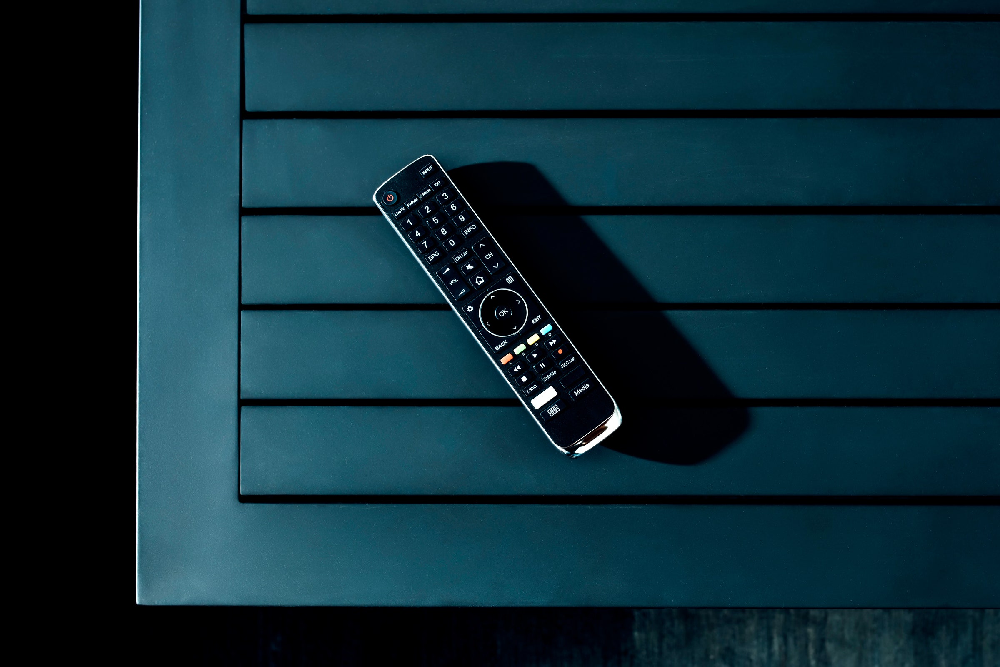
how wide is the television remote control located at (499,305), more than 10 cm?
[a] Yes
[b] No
[b]
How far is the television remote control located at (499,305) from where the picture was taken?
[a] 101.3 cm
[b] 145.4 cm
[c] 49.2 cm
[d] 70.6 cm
[c]
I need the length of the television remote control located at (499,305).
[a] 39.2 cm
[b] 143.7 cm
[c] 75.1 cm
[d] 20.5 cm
[d]
